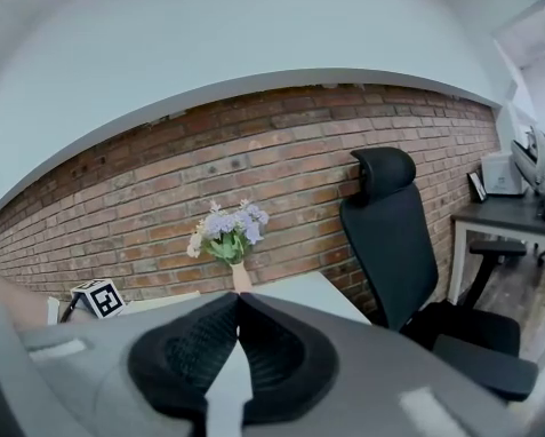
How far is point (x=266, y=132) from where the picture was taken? ~57.4 cm
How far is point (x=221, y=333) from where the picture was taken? ~8.6 cm
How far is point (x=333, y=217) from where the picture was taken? ~64.7 cm
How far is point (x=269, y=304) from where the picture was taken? ~9.4 cm
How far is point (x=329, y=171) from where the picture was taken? ~62.7 cm
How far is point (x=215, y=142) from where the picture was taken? ~54.8 cm
